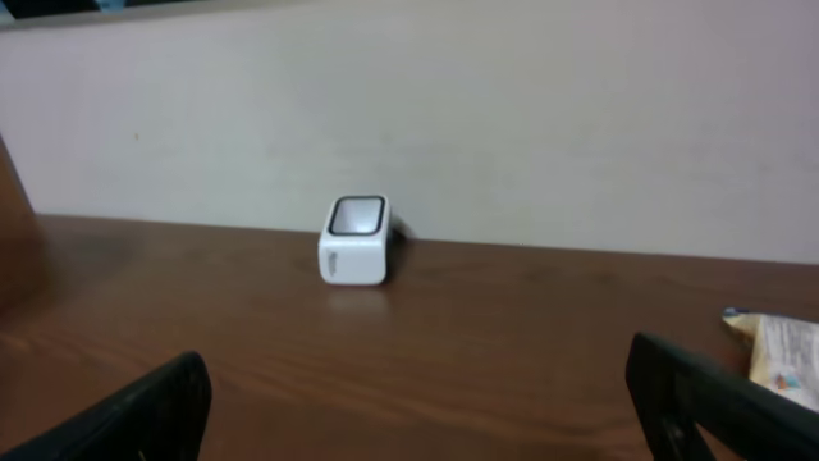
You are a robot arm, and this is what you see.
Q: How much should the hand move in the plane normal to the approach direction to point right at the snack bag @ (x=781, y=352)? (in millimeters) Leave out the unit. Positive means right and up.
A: 307, -162
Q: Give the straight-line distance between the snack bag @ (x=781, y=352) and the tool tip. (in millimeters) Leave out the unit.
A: 398
